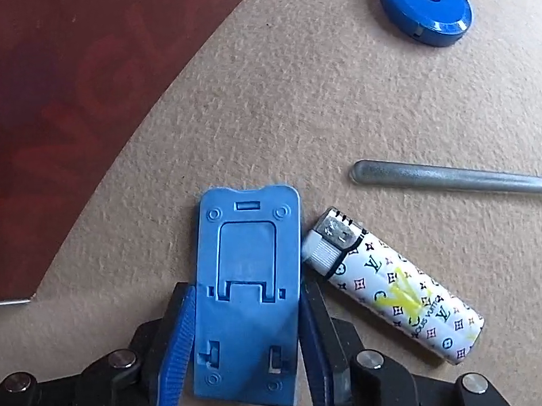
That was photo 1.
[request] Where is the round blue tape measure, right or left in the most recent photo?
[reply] Right.
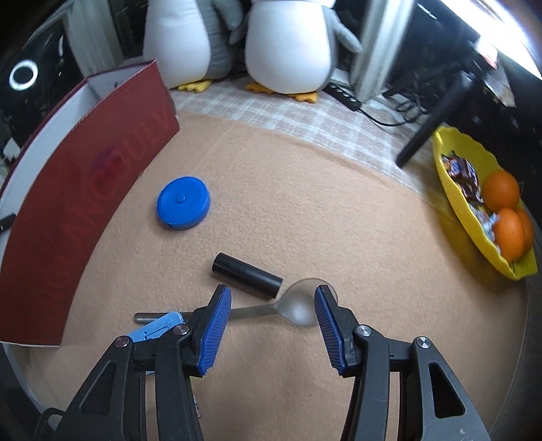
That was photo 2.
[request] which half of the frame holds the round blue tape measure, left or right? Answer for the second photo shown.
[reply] Left.
